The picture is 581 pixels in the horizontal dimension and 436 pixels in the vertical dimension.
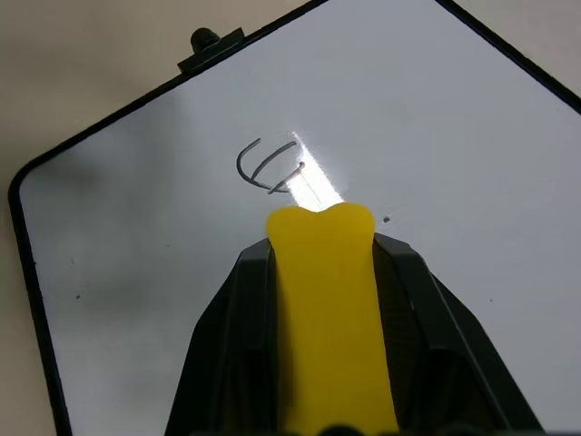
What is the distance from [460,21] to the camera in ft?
0.51

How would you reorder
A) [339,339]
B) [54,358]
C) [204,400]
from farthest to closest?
[54,358]
[339,339]
[204,400]

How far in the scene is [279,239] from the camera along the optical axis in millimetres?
96

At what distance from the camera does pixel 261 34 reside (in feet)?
0.55

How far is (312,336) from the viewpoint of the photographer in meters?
0.08

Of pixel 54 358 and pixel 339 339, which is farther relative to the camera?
pixel 54 358

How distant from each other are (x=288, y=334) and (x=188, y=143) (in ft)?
0.33

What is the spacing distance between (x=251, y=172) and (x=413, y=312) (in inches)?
3.65

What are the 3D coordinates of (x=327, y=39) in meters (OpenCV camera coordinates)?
(0.019, -0.082, 0.163)

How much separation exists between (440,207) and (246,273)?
0.280 feet

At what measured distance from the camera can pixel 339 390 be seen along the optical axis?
0.08m

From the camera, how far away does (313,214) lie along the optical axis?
0.10m

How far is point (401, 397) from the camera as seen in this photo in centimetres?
7.0

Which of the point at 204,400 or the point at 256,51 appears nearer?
the point at 204,400

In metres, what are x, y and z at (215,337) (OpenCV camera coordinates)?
(-0.013, 0.022, 0.065)

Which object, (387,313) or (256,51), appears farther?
(256,51)

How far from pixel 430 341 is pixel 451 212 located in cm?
8.0

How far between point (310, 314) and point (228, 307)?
0.02 meters

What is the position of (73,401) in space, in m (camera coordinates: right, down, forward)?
(-0.073, 0.063, 0.121)

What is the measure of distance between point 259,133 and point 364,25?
7.1 centimetres

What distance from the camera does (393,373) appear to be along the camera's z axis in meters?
0.07

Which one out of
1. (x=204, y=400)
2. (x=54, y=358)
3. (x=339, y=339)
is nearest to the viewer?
(x=204, y=400)

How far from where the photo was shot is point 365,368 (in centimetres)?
7.6
